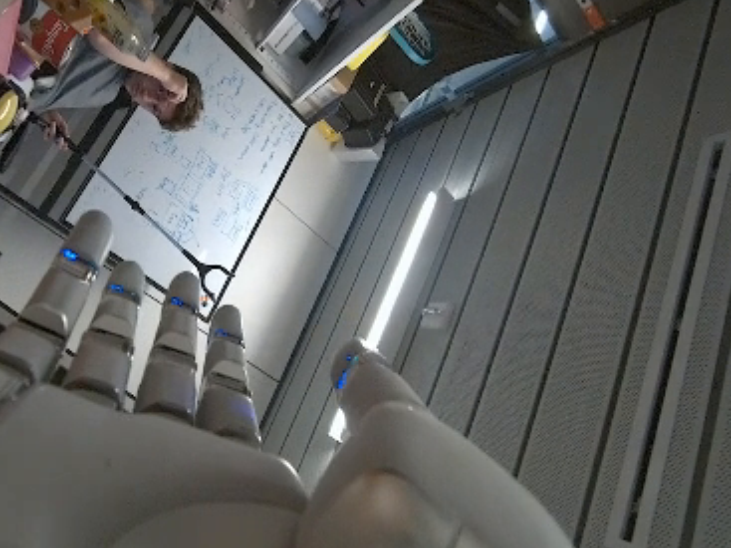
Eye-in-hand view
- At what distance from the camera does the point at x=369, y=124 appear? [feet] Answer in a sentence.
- The camera's distance to the point at x=369, y=124 comes out to 8.7ft.
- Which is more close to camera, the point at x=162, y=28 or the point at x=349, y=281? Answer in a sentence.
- Depth-wise, of the point at x=162, y=28 and the point at x=349, y=281, the nearer is the point at x=162, y=28.
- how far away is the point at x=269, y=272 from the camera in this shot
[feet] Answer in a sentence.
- The distance between the lens and the point at x=269, y=272 is 8.5ft.
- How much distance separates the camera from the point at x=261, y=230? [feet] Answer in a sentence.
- The point at x=261, y=230 appears at a camera distance of 8.4ft.
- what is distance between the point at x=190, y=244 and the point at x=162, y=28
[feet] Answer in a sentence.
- The direct distance between the point at x=190, y=244 and the point at x=162, y=28 works out to 3.0ft.
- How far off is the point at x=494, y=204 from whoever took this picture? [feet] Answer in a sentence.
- The picture puts the point at x=494, y=204 at a depth of 7.3ft.
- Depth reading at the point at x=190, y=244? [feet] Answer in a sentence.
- Along the camera's viewing axis, the point at x=190, y=244 is 6.6ft out.
